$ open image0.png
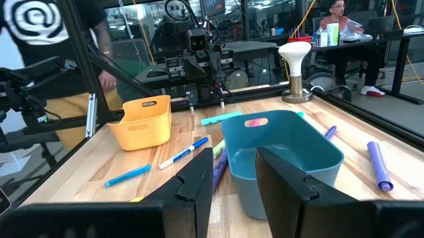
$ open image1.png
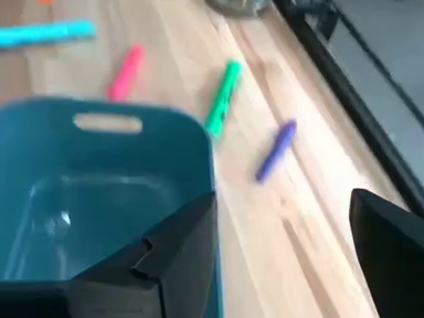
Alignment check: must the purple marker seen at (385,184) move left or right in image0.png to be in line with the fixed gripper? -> Left.
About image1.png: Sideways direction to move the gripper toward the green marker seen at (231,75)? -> Left.
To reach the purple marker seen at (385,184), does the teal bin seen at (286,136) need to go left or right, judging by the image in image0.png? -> Right.
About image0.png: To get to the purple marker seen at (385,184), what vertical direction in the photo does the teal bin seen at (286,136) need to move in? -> Down.
